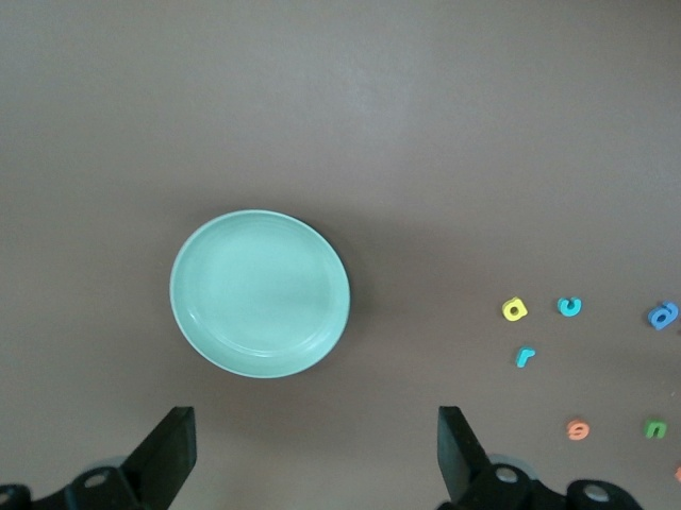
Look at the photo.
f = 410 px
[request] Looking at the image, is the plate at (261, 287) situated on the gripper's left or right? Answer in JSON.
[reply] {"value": "left"}
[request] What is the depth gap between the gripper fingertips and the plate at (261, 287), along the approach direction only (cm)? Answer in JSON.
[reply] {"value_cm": 31.2}
